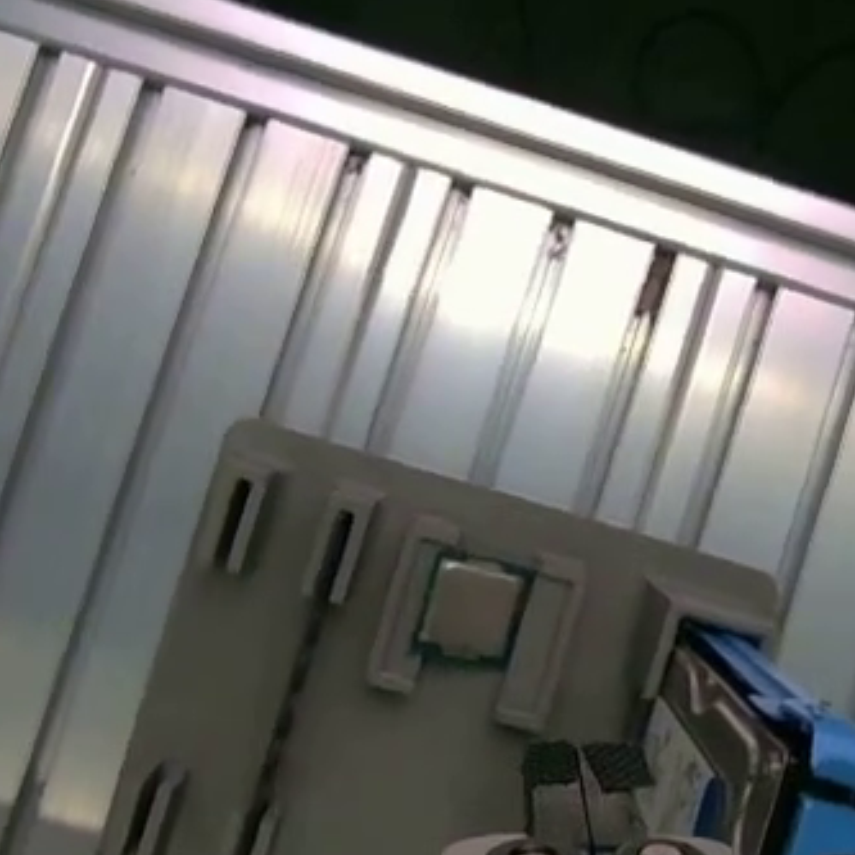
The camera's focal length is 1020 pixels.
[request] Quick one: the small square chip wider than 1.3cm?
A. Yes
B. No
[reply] A
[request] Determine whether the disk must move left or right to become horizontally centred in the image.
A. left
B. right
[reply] A
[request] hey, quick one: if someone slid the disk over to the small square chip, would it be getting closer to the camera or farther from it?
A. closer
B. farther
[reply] B
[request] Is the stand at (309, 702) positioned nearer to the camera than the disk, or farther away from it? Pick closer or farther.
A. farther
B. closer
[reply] A
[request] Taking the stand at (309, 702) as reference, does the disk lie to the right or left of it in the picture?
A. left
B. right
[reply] B
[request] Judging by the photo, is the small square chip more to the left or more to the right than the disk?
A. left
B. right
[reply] A
